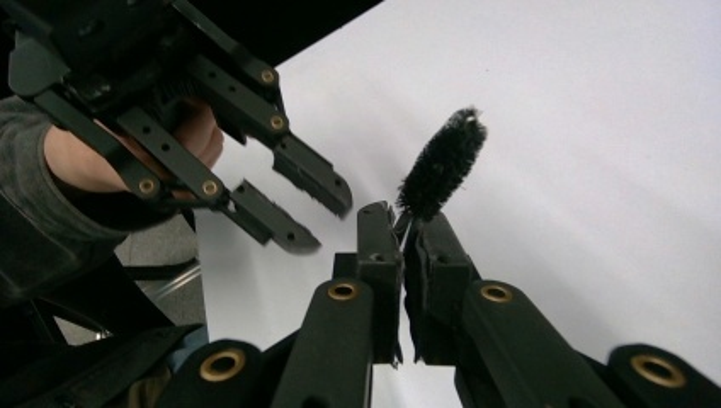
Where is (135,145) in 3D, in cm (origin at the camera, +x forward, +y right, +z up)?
(16.4, -10.0, 2.6)

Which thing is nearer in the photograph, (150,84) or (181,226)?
(150,84)

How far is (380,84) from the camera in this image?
384 millimetres

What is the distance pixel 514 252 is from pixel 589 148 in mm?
88

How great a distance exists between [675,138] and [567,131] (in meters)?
0.058

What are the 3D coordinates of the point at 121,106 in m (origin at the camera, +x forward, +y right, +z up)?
(0.151, -0.098, 0.040)

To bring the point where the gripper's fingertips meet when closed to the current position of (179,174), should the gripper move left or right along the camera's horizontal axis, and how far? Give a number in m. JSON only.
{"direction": "left", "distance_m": 0.083}

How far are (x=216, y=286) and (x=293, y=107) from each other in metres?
0.225

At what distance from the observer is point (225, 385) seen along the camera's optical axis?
0.052 m

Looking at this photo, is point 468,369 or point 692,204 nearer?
point 468,369

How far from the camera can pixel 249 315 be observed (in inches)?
10.38

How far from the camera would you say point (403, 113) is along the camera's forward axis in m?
0.338

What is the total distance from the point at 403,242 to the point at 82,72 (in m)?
0.143

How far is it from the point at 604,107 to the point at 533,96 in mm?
51

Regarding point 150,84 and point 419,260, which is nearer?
point 419,260

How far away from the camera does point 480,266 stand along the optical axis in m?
0.216

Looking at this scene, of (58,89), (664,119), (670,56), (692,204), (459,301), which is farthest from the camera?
(670,56)

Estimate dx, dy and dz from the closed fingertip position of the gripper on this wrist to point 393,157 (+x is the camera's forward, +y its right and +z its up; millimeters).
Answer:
(192, 19, 45)

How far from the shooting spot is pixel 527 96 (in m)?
0.287

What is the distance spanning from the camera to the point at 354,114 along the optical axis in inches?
14.46

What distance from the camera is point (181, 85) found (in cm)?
16.6

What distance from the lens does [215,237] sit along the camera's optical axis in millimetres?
338

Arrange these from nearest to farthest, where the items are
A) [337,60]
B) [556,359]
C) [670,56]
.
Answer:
[556,359], [670,56], [337,60]

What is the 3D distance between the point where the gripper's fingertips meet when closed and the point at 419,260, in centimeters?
2.8

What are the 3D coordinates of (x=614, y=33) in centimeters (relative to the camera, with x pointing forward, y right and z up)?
(29.2, 20.3, 13.6)

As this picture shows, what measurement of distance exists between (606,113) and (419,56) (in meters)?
0.197

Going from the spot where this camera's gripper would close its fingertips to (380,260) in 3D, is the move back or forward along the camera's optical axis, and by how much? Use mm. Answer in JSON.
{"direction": "back", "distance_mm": 33}
